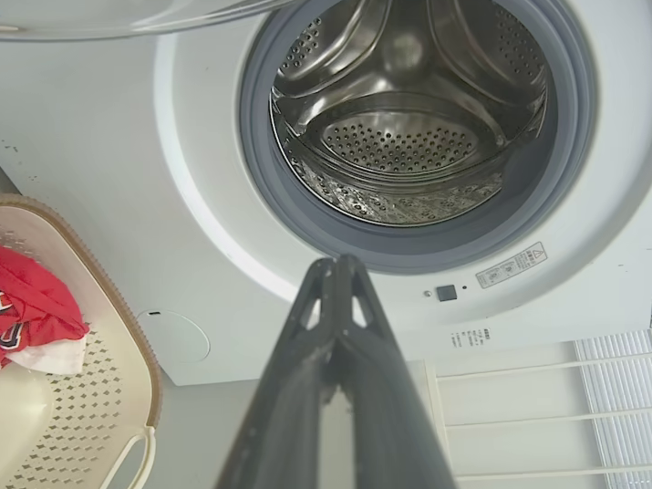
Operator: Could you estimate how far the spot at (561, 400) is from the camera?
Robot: 174.1cm.
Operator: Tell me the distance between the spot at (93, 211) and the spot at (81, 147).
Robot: 8.4cm.
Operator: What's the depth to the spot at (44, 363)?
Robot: 48.7cm.
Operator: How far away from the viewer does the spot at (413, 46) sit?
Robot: 74.5cm.
